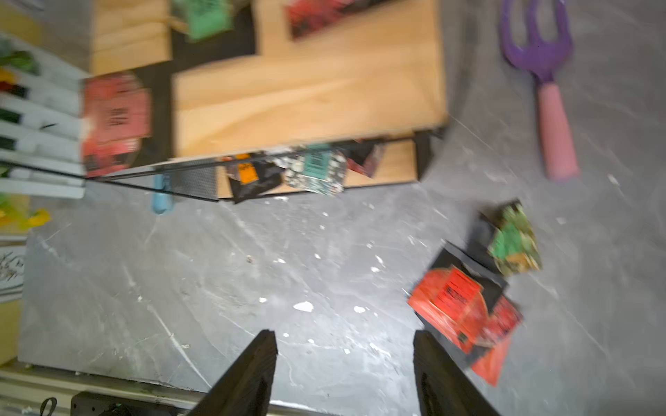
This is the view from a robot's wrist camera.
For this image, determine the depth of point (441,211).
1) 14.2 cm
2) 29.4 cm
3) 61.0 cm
2) 29.4 cm
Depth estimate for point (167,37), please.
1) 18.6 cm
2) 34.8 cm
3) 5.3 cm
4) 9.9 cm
1) 18.6 cm
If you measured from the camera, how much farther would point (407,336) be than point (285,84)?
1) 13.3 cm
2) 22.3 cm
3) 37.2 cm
1) 13.3 cm
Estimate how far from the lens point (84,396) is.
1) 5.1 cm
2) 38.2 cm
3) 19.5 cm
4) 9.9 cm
2) 38.2 cm
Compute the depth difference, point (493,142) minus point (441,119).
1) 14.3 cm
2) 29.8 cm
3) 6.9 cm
1) 14.3 cm
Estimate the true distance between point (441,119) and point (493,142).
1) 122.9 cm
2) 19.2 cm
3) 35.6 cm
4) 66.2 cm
2) 19.2 cm
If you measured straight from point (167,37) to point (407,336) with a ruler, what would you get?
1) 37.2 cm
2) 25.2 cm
1) 37.2 cm
